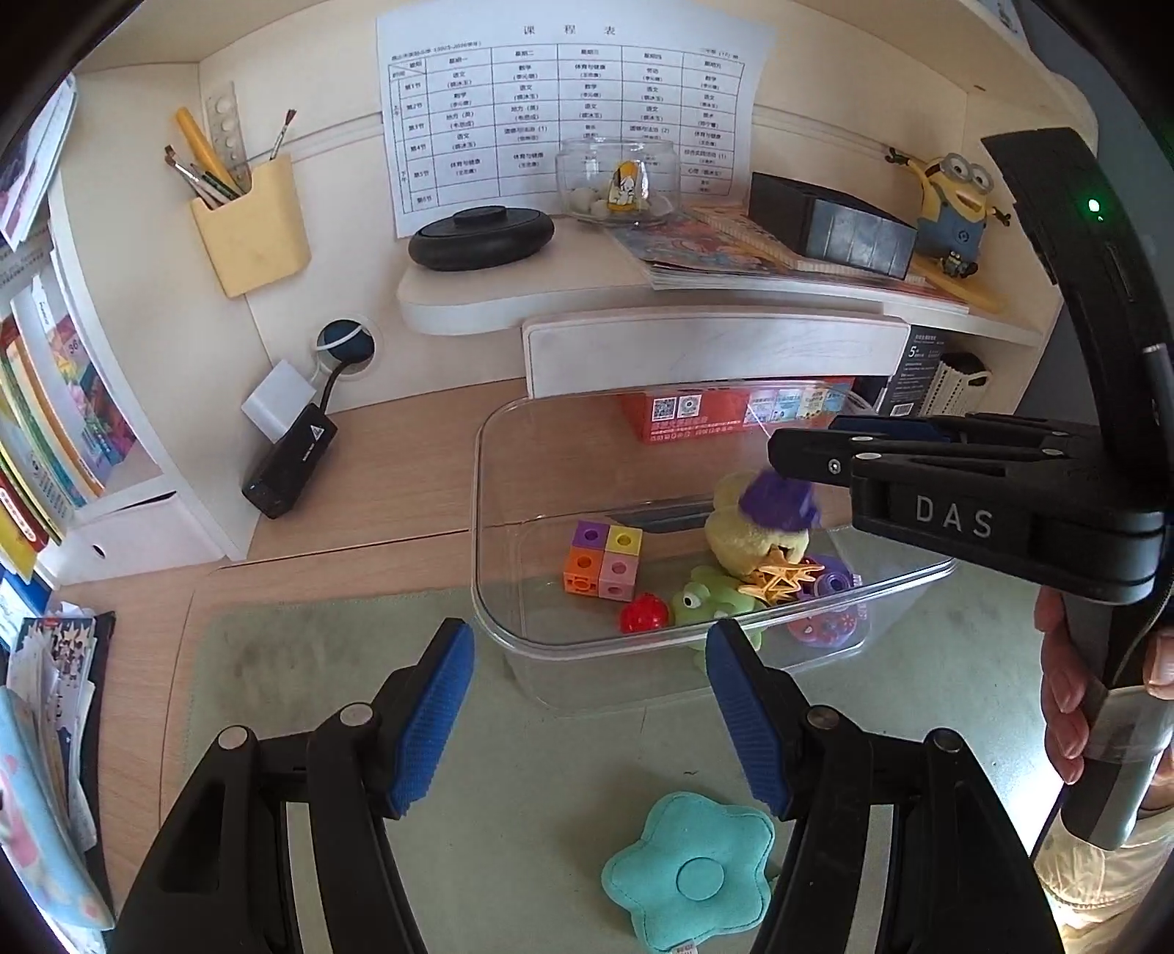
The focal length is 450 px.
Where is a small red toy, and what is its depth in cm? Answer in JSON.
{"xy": [646, 614], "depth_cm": 22.1}
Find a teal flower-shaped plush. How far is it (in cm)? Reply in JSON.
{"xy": [690, 879], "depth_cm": 14.0}
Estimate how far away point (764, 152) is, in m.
0.28
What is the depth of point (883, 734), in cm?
19.6
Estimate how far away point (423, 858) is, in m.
0.16
